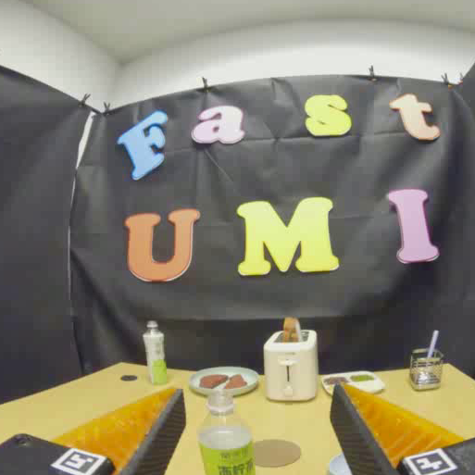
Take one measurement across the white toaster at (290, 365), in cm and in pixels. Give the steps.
Physical size ≈ 12.7 cm
Edge pixels: (264, 365), (318, 365)
Size in pixels = 318 - 264 = 54 px
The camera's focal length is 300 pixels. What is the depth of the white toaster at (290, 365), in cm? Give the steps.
Distance from the camera = focal length × physical size / size in pixels = 300 × 12.7 / 54 = 70.6 cm
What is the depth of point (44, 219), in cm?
93.5
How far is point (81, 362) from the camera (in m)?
1.024
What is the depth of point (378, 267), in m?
0.944
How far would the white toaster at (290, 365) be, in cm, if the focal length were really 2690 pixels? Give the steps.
Distance from the camera = focal length × physical size / size in pixels = 2690 × 12.7 / 54 = 632.6 cm
